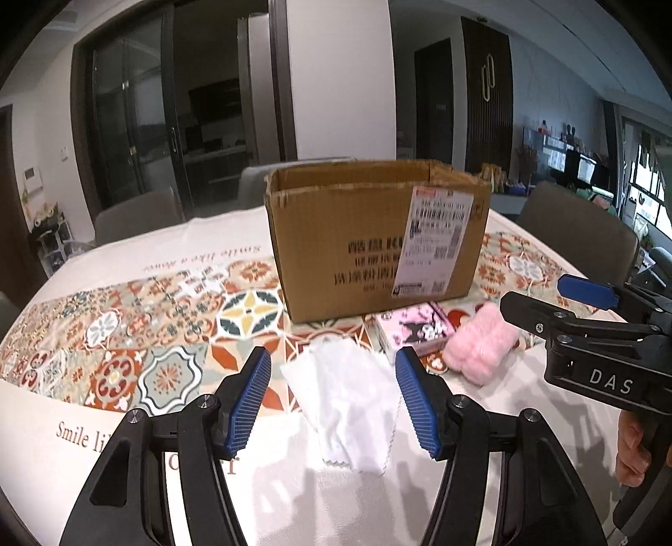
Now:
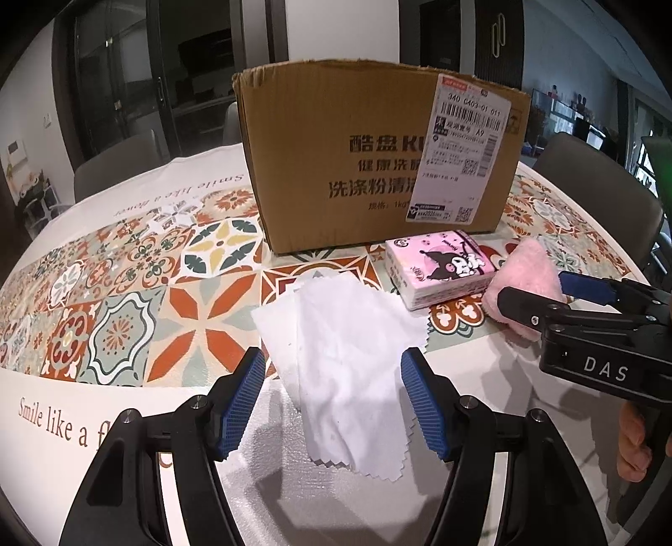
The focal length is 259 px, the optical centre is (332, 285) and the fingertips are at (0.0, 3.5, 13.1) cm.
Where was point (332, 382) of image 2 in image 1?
[337, 413]
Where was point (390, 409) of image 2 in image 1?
[377, 430]
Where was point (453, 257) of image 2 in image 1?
[423, 325]
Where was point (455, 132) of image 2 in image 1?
[426, 230]
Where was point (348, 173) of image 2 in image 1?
[348, 267]
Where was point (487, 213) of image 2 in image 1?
[458, 283]
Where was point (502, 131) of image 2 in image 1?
[466, 221]
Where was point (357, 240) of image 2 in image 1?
[355, 312]
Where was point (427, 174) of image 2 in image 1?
[406, 263]
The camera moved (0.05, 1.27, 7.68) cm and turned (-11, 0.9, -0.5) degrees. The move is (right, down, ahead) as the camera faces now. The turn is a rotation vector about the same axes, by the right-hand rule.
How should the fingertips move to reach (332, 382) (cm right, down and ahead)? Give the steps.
In image 1: (337, 413)
Lens distortion: too large to triangulate
Depth ≈ 13.9 cm
Right of the camera ≈ 0.0 cm
Down from the camera ≈ 5.5 cm
Offset = (right, down, depth) − fingertips = (0.0, 5.5, 13.9) − (0.0, 3.5, 13.1) = (0.0, 2.0, 0.8) cm
Between the fingers? no
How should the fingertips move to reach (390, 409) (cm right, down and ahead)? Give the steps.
In image 1: (377, 430)
Lens distortion: too large to triangulate
Depth ≈ 12.6 cm
Right of the camera ≈ 3.1 cm
Down from the camera ≈ 6.7 cm
Offset = (right, down, depth) − fingertips = (3.1, 6.7, 12.6) − (0.0, 3.5, 13.1) = (3.1, 3.2, -0.5) cm
Between the fingers? no
